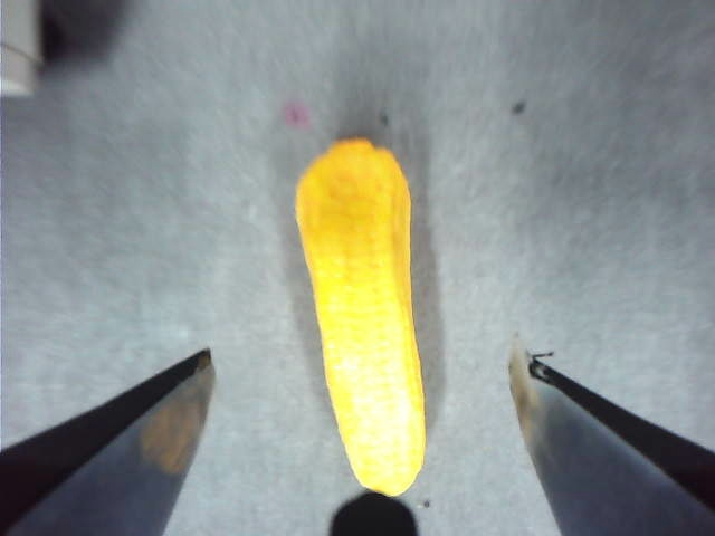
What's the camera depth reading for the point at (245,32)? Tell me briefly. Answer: The point at (245,32) appears at a camera distance of 20.8 cm.
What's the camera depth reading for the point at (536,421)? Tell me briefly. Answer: The point at (536,421) appears at a camera distance of 11.7 cm.
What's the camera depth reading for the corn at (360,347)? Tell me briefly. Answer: The corn at (360,347) appears at a camera distance of 17.4 cm.
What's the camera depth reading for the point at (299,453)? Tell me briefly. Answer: The point at (299,453) appears at a camera distance of 22.3 cm.
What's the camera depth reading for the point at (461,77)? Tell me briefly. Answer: The point at (461,77) appears at a camera distance of 20.1 cm.
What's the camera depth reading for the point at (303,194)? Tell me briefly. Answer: The point at (303,194) appears at a camera distance of 18.0 cm.
